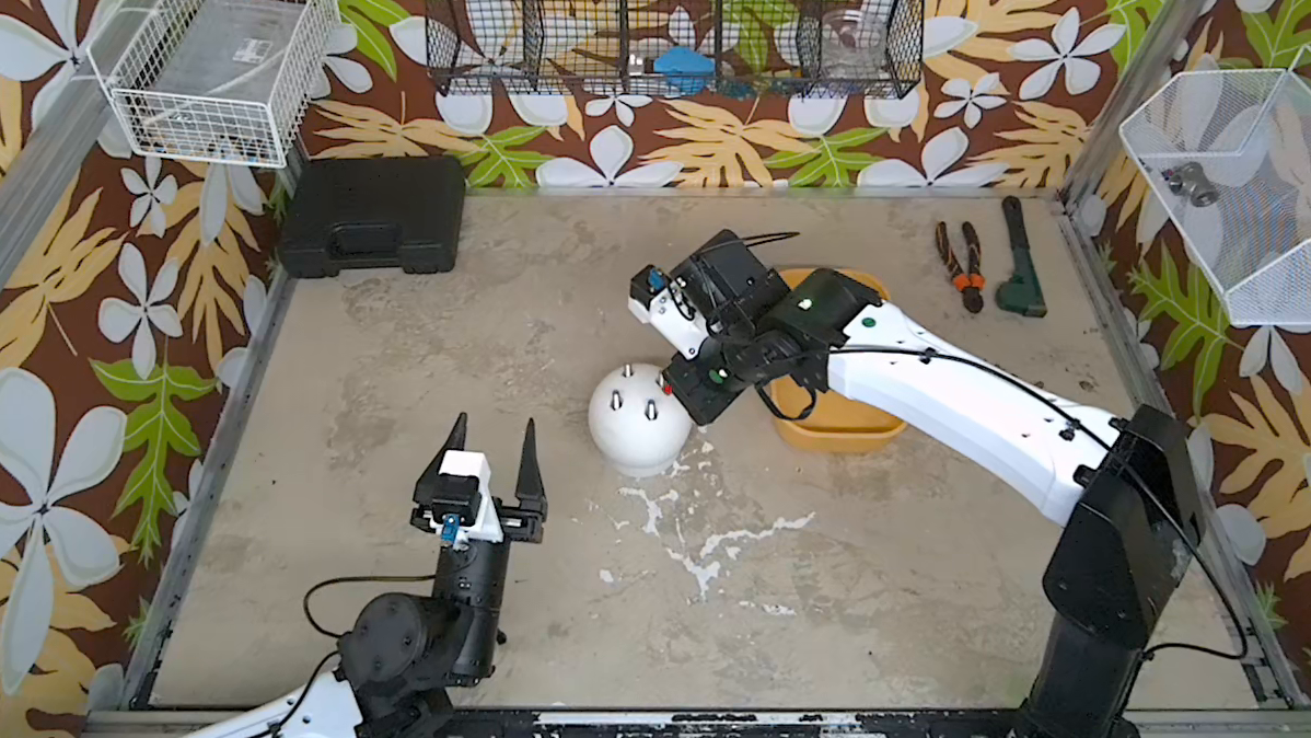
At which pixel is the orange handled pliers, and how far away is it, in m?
(971, 284), 1.108 m
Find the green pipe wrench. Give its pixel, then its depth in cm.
(1022, 292), 110.2 cm
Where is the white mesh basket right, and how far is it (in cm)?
(1230, 153), 91.6 cm
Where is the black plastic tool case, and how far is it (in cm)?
(382, 214), 120.6 cm
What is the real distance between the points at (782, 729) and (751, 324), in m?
0.436
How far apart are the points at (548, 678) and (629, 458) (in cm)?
23.4
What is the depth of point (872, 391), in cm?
55.8
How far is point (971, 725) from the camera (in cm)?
77.3
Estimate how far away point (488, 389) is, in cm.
101.6
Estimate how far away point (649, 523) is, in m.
0.906
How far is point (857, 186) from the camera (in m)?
1.270
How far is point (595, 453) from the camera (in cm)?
90.6
